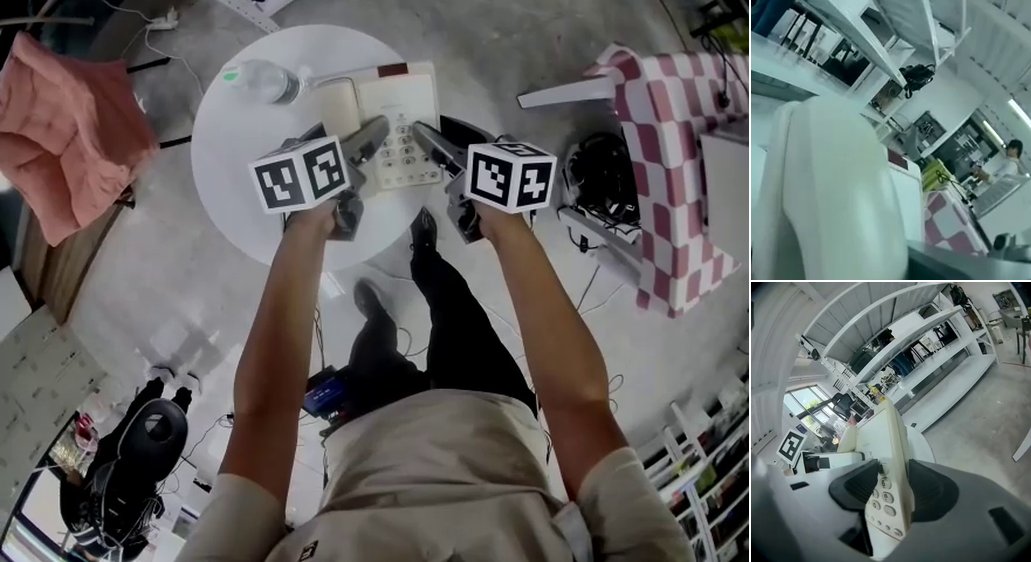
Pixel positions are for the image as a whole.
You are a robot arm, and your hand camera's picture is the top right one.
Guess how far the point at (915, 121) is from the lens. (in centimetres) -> The depth is 534.5 centimetres.
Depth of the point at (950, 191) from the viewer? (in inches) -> It's about 27.1 inches away.
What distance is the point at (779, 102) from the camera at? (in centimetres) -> 128.5 centimetres or so.
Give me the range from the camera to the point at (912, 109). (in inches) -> The depth is 211.0 inches.
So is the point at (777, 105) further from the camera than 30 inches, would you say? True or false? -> True.
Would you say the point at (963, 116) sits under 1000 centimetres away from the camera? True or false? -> True.
